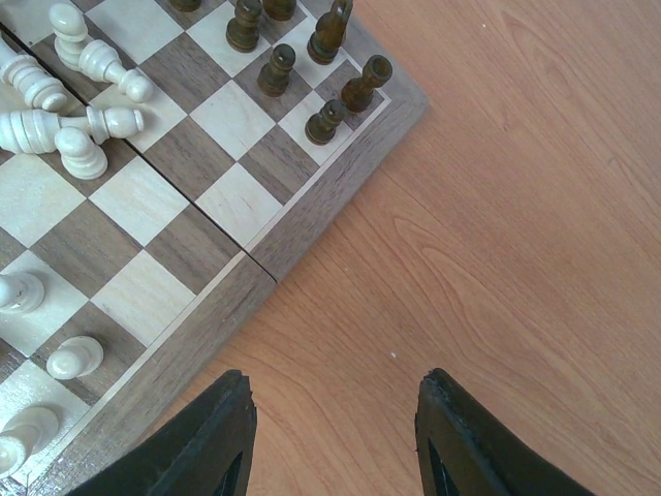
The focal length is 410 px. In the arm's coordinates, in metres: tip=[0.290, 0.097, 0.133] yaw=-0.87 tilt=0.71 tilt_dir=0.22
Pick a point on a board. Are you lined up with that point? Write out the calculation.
Board: pixel (161, 252)
Spot straight below the gripper: (248, 349)
Gap right in the image ≈ -0.044 m
Gap up in the image ≈ 0.044 m
Image right, in the arm's axes = (cos(yaw), sin(yaw)) = (cos(-0.87), sin(-0.87)) = (0.645, -0.764)
Image up, in the arm's axes = (-sin(yaw), cos(yaw)) = (0.764, 0.645)
Move = gap right × image right + gap up × image up = -0.044 × (0.645, -0.764) + 0.044 × (0.764, 0.645) = (0.005, 0.062) m
Goal = tip + move = (0.290, 0.097) + (0.005, 0.062) = (0.295, 0.159) m
Length of the move = √(0.005² + 0.062²) = 0.062 m
Lined up (within 0.02 m)? 0.062 ≥ 0.02, so no
